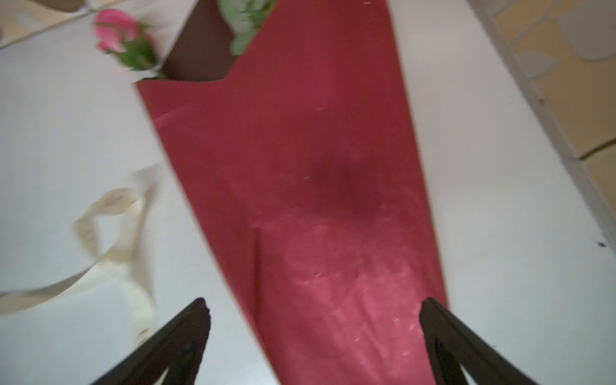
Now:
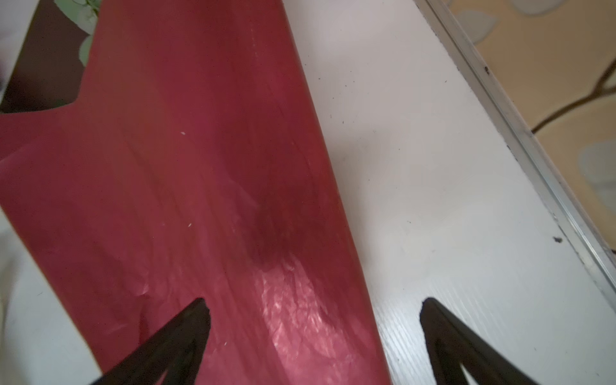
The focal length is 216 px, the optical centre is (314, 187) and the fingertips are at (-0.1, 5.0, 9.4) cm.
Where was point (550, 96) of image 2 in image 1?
[600, 129]
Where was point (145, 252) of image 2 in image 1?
[260, 198]
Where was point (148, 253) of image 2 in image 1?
[262, 198]
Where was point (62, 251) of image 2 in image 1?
[200, 186]
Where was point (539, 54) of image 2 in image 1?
[593, 93]
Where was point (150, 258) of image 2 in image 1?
[263, 202]
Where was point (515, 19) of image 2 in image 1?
[573, 63]
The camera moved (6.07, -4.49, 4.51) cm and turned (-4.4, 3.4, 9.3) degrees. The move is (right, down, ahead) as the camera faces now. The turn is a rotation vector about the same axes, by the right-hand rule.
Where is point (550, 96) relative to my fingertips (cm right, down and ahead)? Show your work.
Same point in image 1: (600, 129)
Lens distortion: small, but non-square pixels can throw off triangulation
Depth ≈ 16.5 cm
Right of the camera ≈ 18.1 cm
Down from the camera ≈ -6.6 cm
From the fingertips = (right, down, depth) - fingertips = (18.1, -6.6, 16.5) - (-0.1, 5.0, 9.4) = (18.2, -11.6, 7.1) cm
Would closing now pinch that exact spot? no
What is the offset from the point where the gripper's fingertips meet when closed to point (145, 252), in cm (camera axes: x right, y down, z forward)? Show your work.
Same point in image 1: (260, 198)
Lens distortion: small
Corrected for the turn = (260, 198) rotated by (4.4, -3.4, -9.3) degrees = (248, 191)
Parallax in x = 248 - 145 = 103 px
Pixels from centre = 248 - 314 = -66 px
Depth = (focal length * move right - pixels from centre * move ahead) / parallax = (216 * 6.07 - (-66) * 4.51) / 103 = (1311.12 - (-297.66)) / 103 = 1608.78 / 103 = 15.6 cm
Right of the camera ≈ -12.3 cm
Down from the camera ≈ 4.4 cm
From the fingertips = (right, down, depth) - fingertips = (-12.3, 4.4, 15.6) - (-0.1, 5.0, 9.4) = (-12.2, -0.6, 6.2) cm
Would closing now pinch that exact spot? no
